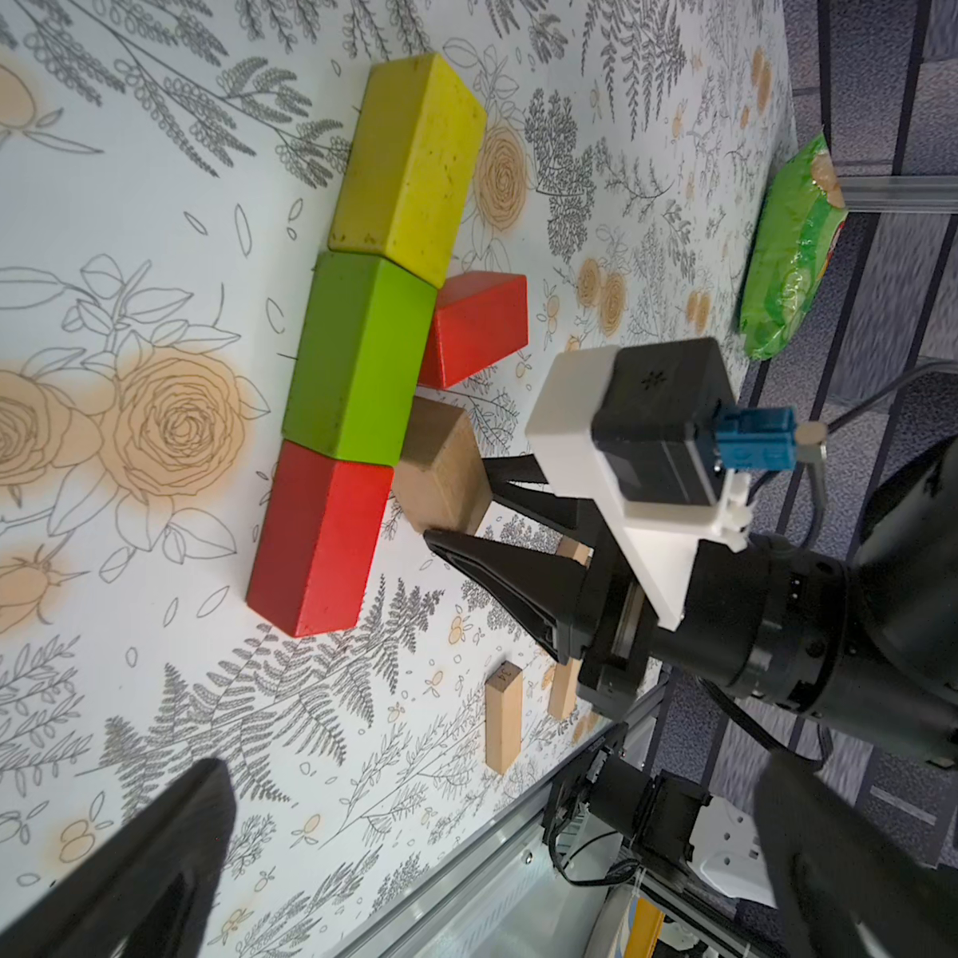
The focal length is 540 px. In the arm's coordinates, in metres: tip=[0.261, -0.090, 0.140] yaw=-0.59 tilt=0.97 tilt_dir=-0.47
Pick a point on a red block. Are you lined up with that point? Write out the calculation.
Red block: pixel (321, 530)
Going straight down, the gripper lands at: (147, 565)
Gap right in the picture ≈ 0.040 m
Gap up in the picture ≈ 0.003 m
Picture right, in the arm's axes = (cos(yaw), sin(yaw)) = (cos(-0.59), sin(-0.59)) = (0.831, -0.556)
Picture up, in the arm's axes = (-sin(yaw), cos(yaw)) = (0.556, 0.831)
Move = gap right · picture right + gap up · picture up = 0.040 · (0.831, -0.556) + 0.003 · (0.556, 0.831) = (0.035, -0.020) m
New position = tip + move = (0.261, -0.090) + (0.035, -0.020) = (0.296, -0.110) m
Distance to move = √(0.035² + (-0.020)²) = 0.040 m
Lined up (within 0.02 m)? 0.040 ≥ 0.02, so no
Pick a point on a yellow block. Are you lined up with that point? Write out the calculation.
Yellow block: pixel (422, 121)
Going straight down, the gripper lands at: (147, 565)
Gap right in the picture ≈ 0.089 m
Gap up in the picture ≈ 0.116 m
Picture right, in the arm's axes = (cos(yaw), sin(yaw)) = (cos(-0.59), sin(-0.59)) = (0.831, -0.556)
Picture up, in the arm's axes = (-sin(yaw), cos(yaw)) = (0.556, 0.831)
Move = gap right · picture right + gap up · picture up = 0.089 · (0.831, -0.556) + 0.116 · (0.556, 0.831) = (0.138, 0.047) m
New position = tip + move = (0.261, -0.090) + (0.138, 0.047) = (0.399, -0.043) m
Distance to move = √(0.138² + 0.047²) = 0.146 m
Lined up (within 0.02 m)? 0.146 ≥ 0.02, so no
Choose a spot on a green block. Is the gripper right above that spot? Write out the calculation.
Green block: pixel (369, 301)
Going straight down, the gripper lands at: (147, 565)
Gap right in the picture ≈ 0.065 m
Gap up in the picture ≈ 0.068 m
Picture right, in the arm's axes = (cos(yaw), sin(yaw)) = (cos(-0.59), sin(-0.59)) = (0.831, -0.556)
Picture up, in the arm's axes = (-sin(yaw), cos(yaw)) = (0.556, 0.831)
Move = gap right · picture right + gap up · picture up = 0.065 · (0.831, -0.556) + 0.068 · (0.556, 0.831) = (0.092, 0.020) m
New position = tip + move = (0.261, -0.090) + (0.092, 0.020) = (0.353, -0.070) m
Distance to move = √(0.092² + 0.020²) = 0.094 m
Lined up (within 0.02 m)? 0.094 ≥ 0.02, so no
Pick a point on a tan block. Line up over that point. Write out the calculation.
Tan block: pixel (443, 496)
Going straight down, the gripper lands at: (147, 565)
Gap right in the picture ≈ 0.092 m
Gap up in the picture ≈ -0.002 m
Picture right, in the arm's axes = (cos(yaw), sin(yaw)) = (cos(-0.59), sin(-0.59)) = (0.831, -0.556)
Picture up, in the arm's axes = (-sin(yaw), cos(yaw)) = (0.556, 0.831)
Move = gap right · picture right + gap up · picture up = 0.092 · (0.831, -0.556) + (-0.002) · (0.556, 0.831) = (0.075, -0.053) m
New position = tip + move = (0.261, -0.090) + (0.075, -0.053) = (0.336, -0.143) m
Distance to move = √(0.075² + (-0.053)²) = 0.092 m
Lined up before moving (within 0.02 m)? 0.092 ≥ 0.02, so no
